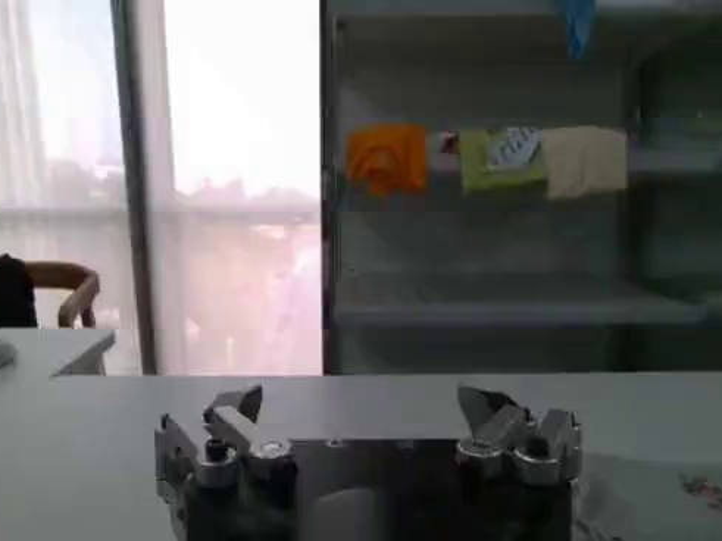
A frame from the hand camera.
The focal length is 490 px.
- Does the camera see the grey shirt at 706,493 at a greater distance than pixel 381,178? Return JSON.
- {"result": false}
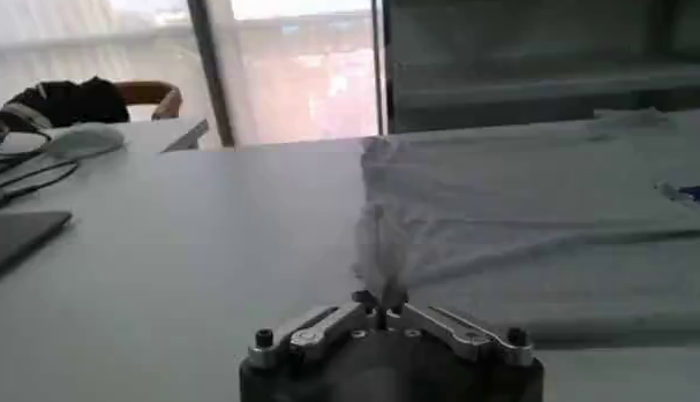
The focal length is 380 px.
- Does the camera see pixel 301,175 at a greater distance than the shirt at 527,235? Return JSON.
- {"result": true}
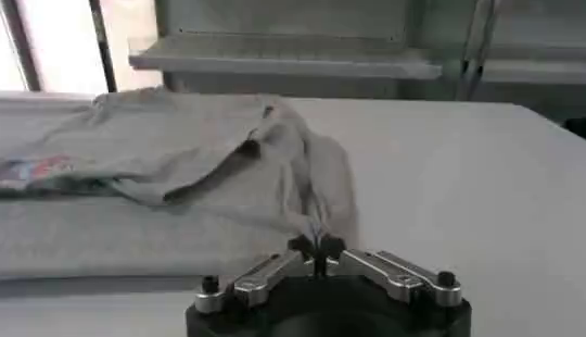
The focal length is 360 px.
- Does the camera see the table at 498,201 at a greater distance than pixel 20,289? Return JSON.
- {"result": true}
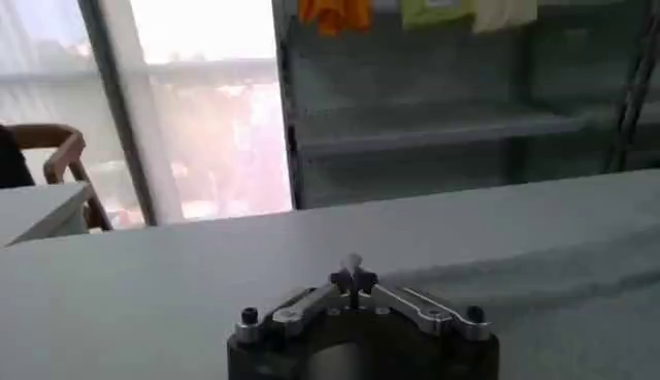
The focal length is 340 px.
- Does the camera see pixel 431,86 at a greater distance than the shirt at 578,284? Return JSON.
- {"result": true}
